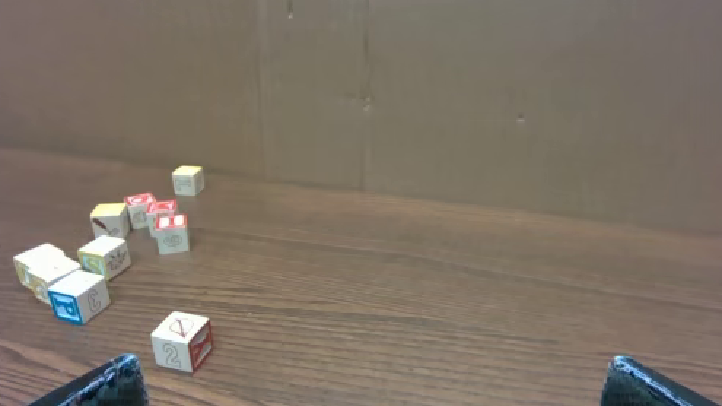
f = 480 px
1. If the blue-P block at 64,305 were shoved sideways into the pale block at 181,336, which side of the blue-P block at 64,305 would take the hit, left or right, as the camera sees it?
Right
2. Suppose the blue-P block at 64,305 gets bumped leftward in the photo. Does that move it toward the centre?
No
